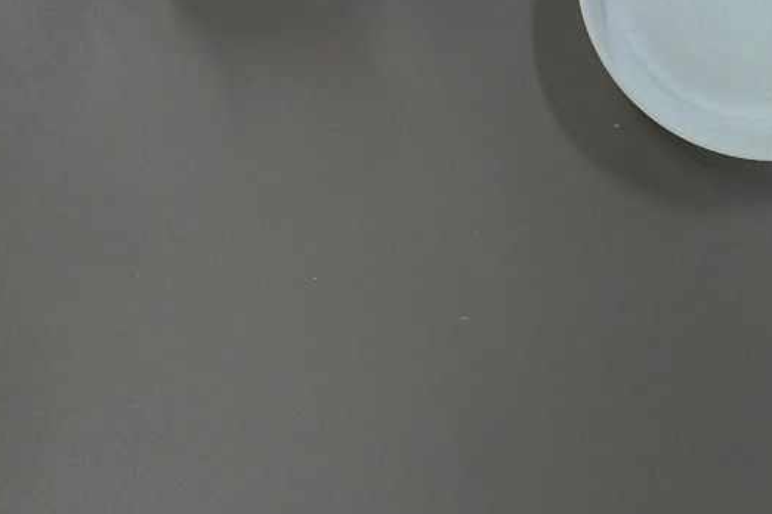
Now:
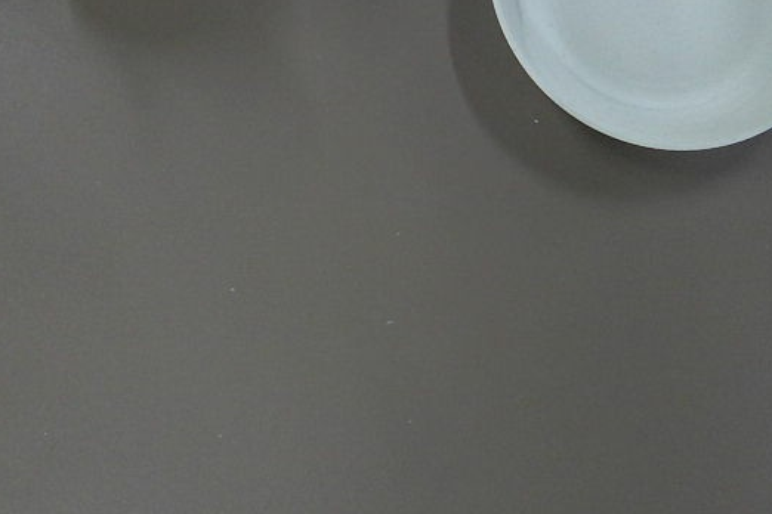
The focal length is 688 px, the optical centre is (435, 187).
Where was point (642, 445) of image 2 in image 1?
[713, 453]
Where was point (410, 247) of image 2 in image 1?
[488, 245]
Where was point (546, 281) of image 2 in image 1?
[622, 285]
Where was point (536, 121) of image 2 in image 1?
[617, 126]
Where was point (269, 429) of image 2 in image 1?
[346, 415]
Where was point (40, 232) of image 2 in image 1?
[136, 215]
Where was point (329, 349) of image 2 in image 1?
[405, 341]
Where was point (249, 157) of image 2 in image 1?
[335, 151]
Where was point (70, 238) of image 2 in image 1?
[164, 222]
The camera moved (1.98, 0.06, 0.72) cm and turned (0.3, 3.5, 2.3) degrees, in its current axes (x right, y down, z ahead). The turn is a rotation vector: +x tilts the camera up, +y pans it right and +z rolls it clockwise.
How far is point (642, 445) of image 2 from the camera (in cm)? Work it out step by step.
Same point in image 1: (713, 453)
Lens distortion: small
Without the rotation = (713, 453) rotated by (-0.3, -3.5, -2.3) degrees = (676, 441)
Disparity in x = 676 − 642 = 34 px
Pixels from centre = 676 − 435 = 241 px
Depth = (focal length × move right − pixels from centre × move ahead) ÷ disparity = (688 × 1.98 − 241 × 0.72) ÷ 34 = (1362.24 − 173.52) ÷ 34 = 1188.72 ÷ 34 = 35.0 cm
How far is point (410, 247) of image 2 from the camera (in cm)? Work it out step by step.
Same point in image 1: (488, 245)
Lens distortion: small
Without the rotation = (488, 245) rotated by (-0.3, -3.5, -2.3) degrees = (448, 247)
Disparity in x = 448 − 410 = 38 px
Pixels from centre = 448 − 435 = 13 px
Depth = (focal length × move right − pixels from centre × move ahead) ÷ disparity = (688 × 1.98 − 13 × 0.72) ÷ 38 = (1362.24 − 9.36) ÷ 38 = 1352.88 ÷ 38 = 35.6 cm
